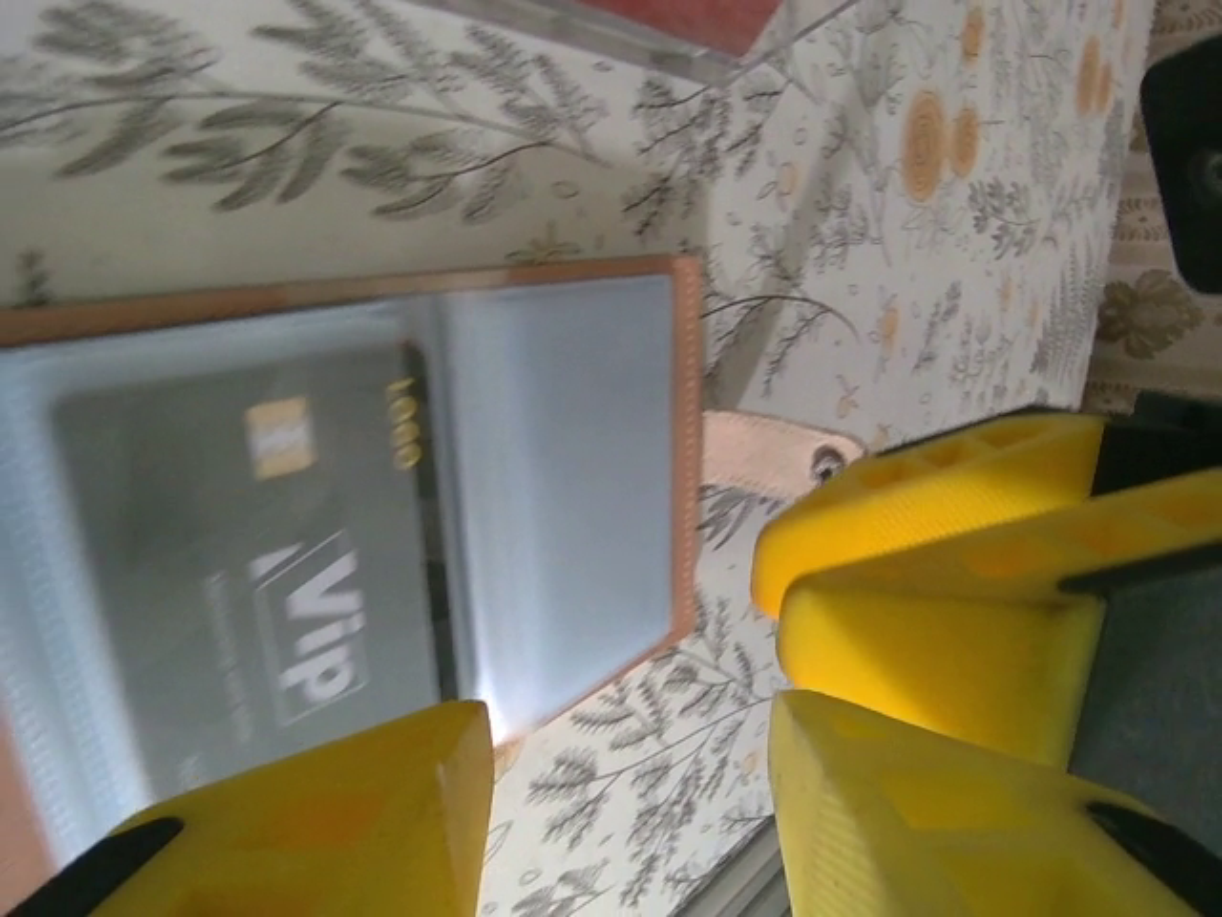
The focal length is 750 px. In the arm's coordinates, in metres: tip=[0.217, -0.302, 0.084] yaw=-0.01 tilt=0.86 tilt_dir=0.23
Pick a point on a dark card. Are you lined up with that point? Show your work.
Dark card: at (249, 554)
Where the gripper would land if lowered straight down: (387, 602)
Offset right in the image ~ -0.021 m
Offset up in the image ~ 0.016 m
Image right, in the arm's axes = (cos(yaw), sin(yaw)) = (cos(-0.01), sin(-0.01)) = (1.000, -0.010)
Image up, in the arm's axes = (-sin(yaw), cos(yaw)) = (0.010, 1.000)
Move = offset right * image right + offset up * image up = -0.021 * (1.000, -0.010) + 0.016 * (0.010, 1.000) = (-0.021, 0.016) m
Goal = tip + move = (0.217, -0.302) + (-0.021, 0.016) = (0.196, -0.286) m
Distance to move = sqrt((-0.021)**2 + 0.016**2) = 0.026 m
Lined up (within 0.02 m)? 0.026 >= 0.02, so no
